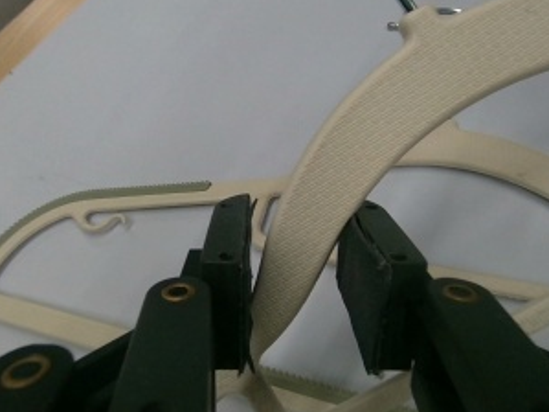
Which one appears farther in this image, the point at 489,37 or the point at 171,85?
the point at 171,85

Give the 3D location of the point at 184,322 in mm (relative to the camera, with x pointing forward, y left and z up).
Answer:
(62, 14, -18)

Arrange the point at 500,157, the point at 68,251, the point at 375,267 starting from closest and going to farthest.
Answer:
1. the point at 375,267
2. the point at 500,157
3. the point at 68,251

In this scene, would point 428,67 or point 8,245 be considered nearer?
point 428,67

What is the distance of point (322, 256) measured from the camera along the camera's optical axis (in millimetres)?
86

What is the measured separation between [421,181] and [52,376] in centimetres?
15.3

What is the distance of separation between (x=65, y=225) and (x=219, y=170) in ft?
0.281

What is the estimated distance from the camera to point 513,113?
0.580 feet

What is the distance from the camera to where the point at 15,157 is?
0.230m

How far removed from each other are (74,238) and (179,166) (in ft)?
0.209

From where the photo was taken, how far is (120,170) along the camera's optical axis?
0.208 meters

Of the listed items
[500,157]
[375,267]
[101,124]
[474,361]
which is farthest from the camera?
[101,124]

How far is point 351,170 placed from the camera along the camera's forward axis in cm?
7.9

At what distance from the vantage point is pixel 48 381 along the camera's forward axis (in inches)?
2.13

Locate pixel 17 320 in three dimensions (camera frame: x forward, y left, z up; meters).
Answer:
(0.178, 0.119, -0.053)

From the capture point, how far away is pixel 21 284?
0.190 m

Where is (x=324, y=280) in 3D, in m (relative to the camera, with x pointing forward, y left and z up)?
(0.160, -0.020, -0.030)

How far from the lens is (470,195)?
6.46 inches

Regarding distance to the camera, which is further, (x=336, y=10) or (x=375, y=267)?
(x=336, y=10)

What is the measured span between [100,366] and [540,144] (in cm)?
18.1

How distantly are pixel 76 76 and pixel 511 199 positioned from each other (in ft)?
0.832

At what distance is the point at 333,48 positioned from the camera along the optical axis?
0.215 m

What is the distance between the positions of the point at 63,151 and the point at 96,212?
0.053 m
